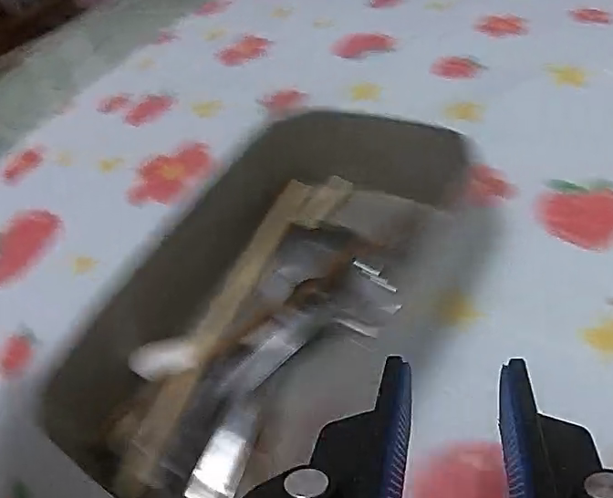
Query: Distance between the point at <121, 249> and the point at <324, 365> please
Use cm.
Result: about 17.6 cm
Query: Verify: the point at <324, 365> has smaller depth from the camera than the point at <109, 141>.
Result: yes
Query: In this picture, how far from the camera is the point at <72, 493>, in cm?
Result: about 23.9 cm
